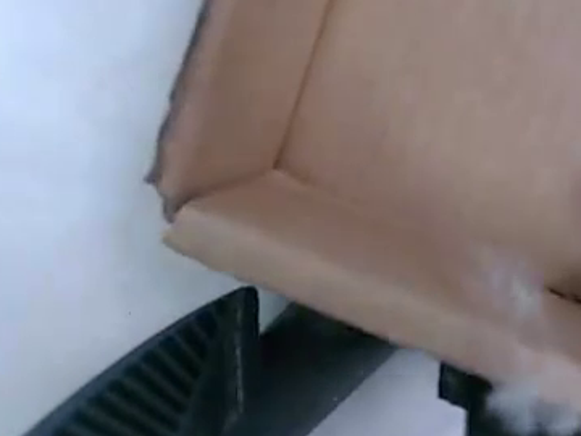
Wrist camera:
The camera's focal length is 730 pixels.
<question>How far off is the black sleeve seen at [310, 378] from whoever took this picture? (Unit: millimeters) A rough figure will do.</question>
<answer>121 mm</answer>
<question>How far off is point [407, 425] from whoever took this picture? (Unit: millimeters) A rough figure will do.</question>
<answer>128 mm</answer>
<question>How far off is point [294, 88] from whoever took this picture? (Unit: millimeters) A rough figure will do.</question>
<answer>125 mm</answer>
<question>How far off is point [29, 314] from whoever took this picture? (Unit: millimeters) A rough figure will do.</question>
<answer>144 mm</answer>
